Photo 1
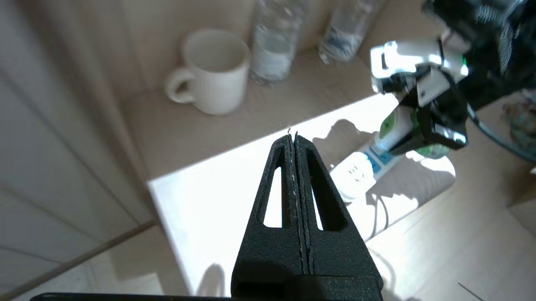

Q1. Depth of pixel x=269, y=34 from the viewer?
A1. 39.8 cm

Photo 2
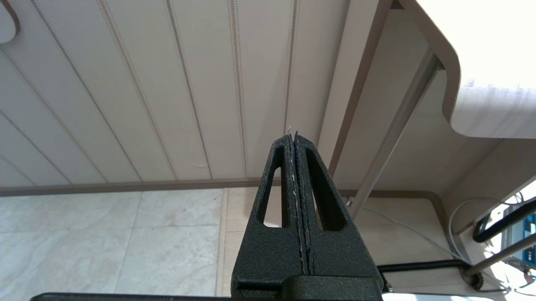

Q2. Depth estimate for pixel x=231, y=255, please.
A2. 88.5 cm

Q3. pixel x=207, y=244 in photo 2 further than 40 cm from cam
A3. yep

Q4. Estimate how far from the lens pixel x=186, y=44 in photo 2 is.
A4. 61.1 cm

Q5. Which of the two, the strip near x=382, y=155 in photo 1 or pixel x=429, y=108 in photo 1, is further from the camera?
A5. the strip near x=382, y=155 in photo 1

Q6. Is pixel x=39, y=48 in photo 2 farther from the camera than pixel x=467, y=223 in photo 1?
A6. nope

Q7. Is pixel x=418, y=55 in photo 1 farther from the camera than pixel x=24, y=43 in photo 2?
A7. nope

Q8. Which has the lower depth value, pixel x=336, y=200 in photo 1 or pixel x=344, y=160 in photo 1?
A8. pixel x=336, y=200 in photo 1

